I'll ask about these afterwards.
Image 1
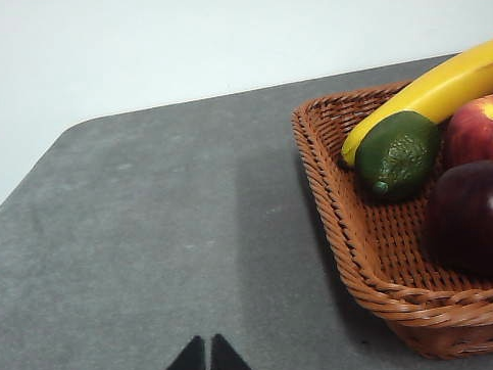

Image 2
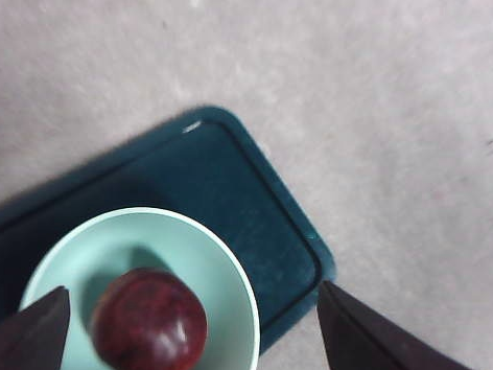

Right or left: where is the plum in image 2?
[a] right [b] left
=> b
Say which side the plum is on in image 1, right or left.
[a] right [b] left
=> a
